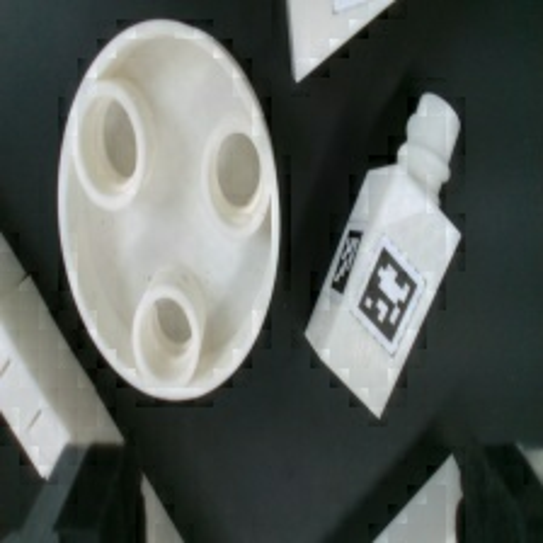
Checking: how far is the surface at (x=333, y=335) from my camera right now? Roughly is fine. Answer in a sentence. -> I'd estimate 18 centimeters.
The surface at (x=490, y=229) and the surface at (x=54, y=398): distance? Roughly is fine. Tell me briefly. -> Around 24 centimeters, point to point.
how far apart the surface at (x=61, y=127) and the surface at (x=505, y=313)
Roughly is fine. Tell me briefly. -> Somewhere around 25 centimeters.
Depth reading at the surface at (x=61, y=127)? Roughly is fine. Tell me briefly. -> About 20 centimeters from the camera.
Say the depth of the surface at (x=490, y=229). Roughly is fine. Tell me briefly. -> Roughly 21 centimeters from the viewpoint.
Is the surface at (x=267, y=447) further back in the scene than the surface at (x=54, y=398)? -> Yes
